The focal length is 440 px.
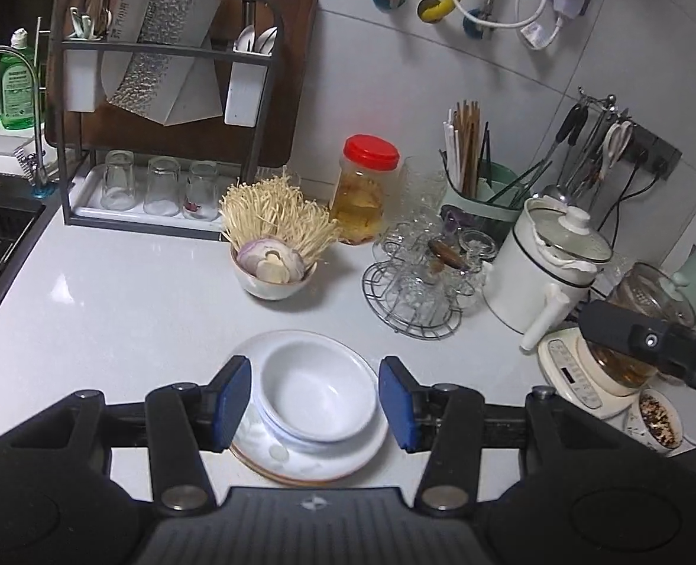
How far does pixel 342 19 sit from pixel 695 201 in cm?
102.8

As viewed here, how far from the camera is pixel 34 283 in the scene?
0.49 metres

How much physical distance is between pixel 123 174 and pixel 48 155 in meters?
0.17

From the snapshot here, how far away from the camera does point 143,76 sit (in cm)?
47.6

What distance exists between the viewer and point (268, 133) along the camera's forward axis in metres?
0.64

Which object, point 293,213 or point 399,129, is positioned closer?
point 293,213

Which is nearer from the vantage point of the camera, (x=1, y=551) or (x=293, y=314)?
(x=1, y=551)

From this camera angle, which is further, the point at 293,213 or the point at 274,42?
the point at 293,213

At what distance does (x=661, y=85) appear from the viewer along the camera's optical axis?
696 mm

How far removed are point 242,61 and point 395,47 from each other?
10.91 inches

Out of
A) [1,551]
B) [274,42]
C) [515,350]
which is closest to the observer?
[1,551]

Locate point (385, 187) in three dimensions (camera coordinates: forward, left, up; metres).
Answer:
(0.707, -0.062, 0.153)

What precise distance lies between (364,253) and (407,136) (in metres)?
0.22

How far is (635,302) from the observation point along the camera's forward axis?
1.827ft

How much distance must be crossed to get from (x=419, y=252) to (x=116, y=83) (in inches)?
18.29

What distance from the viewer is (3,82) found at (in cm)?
57.1

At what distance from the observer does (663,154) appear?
2.643 ft

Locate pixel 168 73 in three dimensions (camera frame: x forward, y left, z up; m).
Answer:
(0.482, 0.223, 0.264)

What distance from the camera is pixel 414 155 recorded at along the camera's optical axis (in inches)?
30.25

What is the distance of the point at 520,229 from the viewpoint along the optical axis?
67.3cm

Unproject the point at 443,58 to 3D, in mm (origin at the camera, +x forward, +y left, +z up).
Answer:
(655, -163, 367)

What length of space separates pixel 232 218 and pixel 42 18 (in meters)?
0.48

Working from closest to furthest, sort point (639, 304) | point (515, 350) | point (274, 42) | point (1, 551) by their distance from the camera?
point (1, 551) → point (274, 42) → point (639, 304) → point (515, 350)
